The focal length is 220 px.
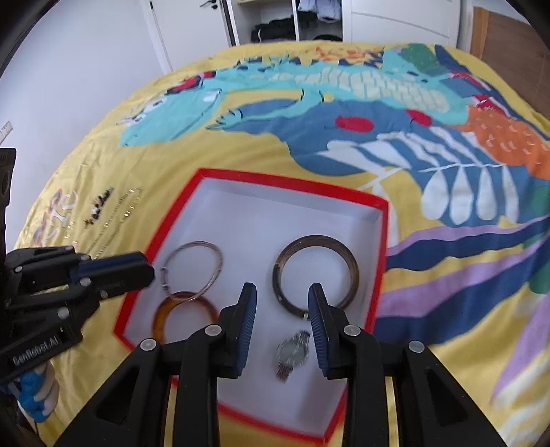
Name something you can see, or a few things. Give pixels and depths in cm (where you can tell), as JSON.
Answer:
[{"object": "thin silver bangle", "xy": [193, 244]}, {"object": "red-rimmed white box", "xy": [287, 184], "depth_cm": 20.9}, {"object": "amber bangle", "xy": [181, 296]}, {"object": "silver watch", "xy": [293, 350], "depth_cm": 14.2}, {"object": "open wardrobe", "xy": [287, 22]}, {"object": "dark bangle", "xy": [314, 238]}]

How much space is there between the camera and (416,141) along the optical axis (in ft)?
0.847

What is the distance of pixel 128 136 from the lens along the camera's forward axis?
0.437m

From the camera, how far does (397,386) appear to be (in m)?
0.052

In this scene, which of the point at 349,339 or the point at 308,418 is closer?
the point at 349,339

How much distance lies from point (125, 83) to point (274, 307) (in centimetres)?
229.1

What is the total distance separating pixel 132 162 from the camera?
0.348m

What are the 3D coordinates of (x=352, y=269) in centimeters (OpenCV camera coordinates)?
(6.7, 4.0, 17.7)

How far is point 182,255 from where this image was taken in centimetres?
21.7

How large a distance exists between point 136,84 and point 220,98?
1945 mm

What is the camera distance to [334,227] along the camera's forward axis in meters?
0.206

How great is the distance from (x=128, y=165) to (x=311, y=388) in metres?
0.453

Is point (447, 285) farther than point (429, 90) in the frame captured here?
No

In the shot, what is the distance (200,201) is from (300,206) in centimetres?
11.8

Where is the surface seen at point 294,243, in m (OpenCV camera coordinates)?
(0.018, 0.018, 0.199)

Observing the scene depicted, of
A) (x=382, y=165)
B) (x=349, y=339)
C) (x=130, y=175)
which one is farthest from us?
(x=130, y=175)

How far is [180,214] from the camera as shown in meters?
0.223

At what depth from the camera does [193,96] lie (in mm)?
485
